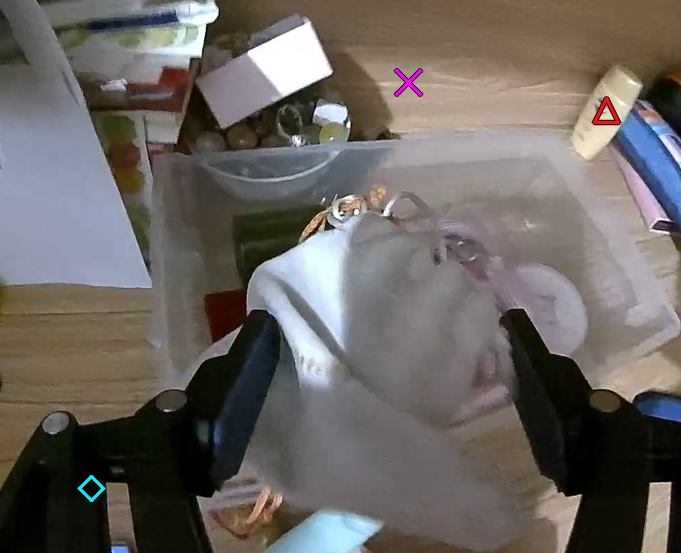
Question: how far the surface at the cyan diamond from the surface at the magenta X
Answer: It's about 33.2cm.

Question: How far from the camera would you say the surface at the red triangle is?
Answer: Maybe 31.3cm.

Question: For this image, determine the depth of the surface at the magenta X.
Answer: The depth is 31.1cm.

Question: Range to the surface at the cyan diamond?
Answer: Somewhere near 6.7cm.

